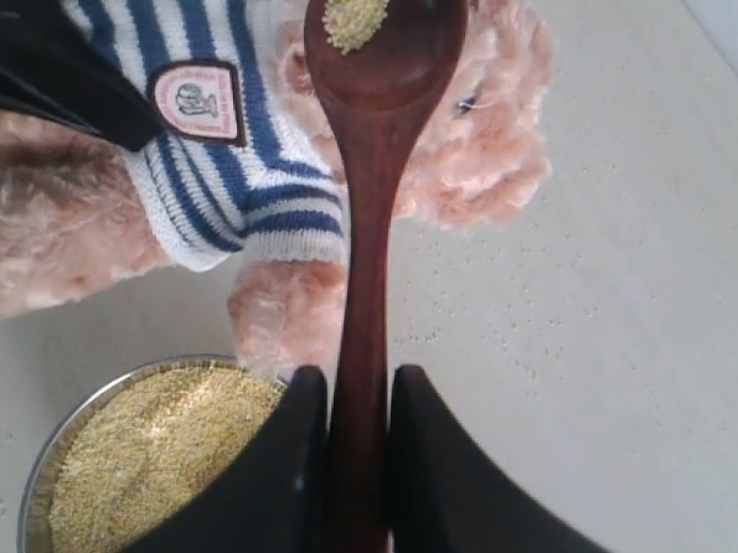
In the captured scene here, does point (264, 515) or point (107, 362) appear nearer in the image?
point (264, 515)

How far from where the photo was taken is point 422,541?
80mm

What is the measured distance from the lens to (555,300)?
391mm

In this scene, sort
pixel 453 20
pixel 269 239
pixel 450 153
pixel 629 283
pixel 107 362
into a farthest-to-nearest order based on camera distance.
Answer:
pixel 629 283 > pixel 107 362 > pixel 269 239 > pixel 450 153 > pixel 453 20

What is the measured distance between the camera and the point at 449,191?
0.23 m

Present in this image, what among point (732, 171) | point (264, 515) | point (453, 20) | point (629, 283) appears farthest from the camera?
point (732, 171)

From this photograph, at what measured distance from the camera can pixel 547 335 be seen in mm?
384

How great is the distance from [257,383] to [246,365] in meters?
0.06

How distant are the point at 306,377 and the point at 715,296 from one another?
1.246 ft

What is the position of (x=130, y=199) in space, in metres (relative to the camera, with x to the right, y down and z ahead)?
(-0.099, -0.032, 0.254)

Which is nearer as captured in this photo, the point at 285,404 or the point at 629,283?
the point at 285,404

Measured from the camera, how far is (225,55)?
0.711 feet

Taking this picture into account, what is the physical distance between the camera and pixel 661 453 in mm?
373

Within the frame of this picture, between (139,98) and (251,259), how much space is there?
0.248 feet

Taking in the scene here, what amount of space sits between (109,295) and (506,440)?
245 millimetres

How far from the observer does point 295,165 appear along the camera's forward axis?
24.0 centimetres

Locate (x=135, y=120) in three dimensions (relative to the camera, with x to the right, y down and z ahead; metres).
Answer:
(-0.090, -0.060, 0.233)

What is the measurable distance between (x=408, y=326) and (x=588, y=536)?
0.501 feet

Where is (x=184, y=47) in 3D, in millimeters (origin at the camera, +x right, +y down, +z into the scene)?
(-66, -82, 216)

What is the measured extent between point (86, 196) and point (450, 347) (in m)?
0.22

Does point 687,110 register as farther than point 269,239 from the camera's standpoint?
Yes

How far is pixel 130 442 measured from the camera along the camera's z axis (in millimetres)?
293

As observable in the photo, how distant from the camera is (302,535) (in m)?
0.07
